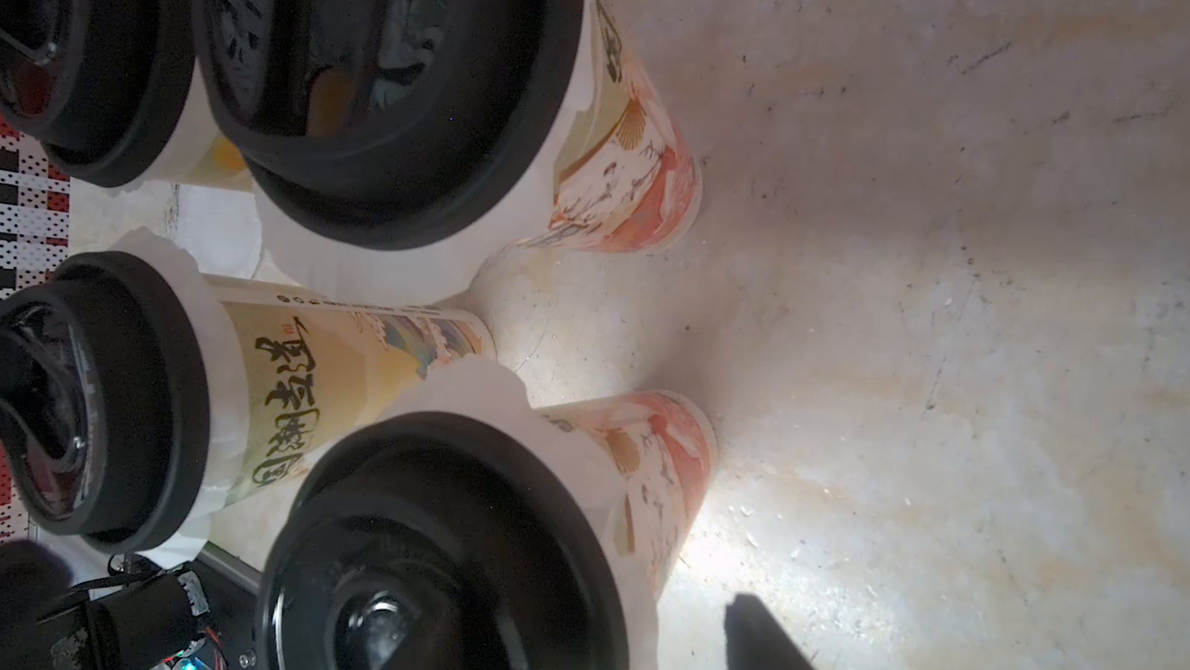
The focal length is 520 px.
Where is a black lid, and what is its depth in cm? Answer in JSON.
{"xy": [389, 13], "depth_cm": 9.7}
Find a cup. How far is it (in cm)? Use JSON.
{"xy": [171, 386], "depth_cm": 15.2}
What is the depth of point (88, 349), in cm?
14.6
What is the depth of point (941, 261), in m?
0.220
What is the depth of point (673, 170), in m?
0.202
